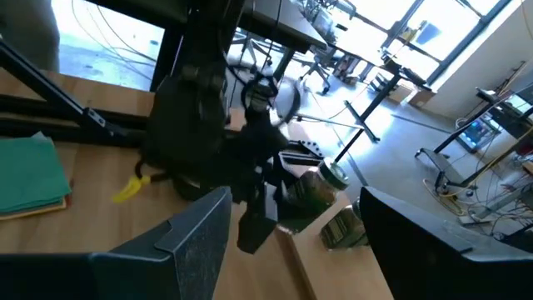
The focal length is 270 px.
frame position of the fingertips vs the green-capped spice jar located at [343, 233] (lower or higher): higher
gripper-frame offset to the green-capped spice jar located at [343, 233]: right by 4.3 inches / down by 9.1 inches / forward by 10.8 inches
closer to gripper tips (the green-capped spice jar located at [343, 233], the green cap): green cap
